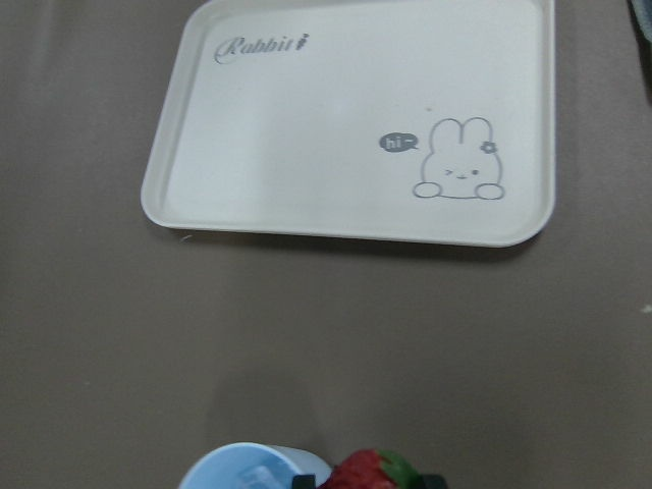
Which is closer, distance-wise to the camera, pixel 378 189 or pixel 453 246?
pixel 453 246

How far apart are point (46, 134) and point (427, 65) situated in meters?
0.378

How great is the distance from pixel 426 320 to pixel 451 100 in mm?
167

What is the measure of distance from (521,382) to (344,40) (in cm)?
30.1

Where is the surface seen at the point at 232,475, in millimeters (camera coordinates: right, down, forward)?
(-48, 119, 241)

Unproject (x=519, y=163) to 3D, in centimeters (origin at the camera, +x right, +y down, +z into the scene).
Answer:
(13.2, -5.5, 32.4)

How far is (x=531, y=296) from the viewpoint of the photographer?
0.967 ft

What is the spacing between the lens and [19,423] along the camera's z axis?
0.371m

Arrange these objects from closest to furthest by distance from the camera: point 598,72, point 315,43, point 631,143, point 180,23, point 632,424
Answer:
point 632,424
point 631,143
point 598,72
point 315,43
point 180,23

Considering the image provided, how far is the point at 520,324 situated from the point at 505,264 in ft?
0.129

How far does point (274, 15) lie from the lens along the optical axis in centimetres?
43.5

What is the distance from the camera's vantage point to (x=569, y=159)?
1.034ft

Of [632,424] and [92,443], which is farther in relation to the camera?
[92,443]

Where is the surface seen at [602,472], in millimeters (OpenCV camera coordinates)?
(150, 125, 255)

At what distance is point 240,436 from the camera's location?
0.318 m

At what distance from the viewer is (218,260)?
36.9cm

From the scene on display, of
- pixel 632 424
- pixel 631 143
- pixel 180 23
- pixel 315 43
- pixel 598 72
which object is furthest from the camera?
pixel 180 23

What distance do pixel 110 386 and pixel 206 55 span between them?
0.303 meters

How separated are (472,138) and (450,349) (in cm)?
15.2

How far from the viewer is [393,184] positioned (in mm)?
346

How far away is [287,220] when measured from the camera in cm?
36.1

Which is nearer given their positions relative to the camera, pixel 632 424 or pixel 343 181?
pixel 632 424

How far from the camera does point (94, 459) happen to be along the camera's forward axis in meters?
0.342
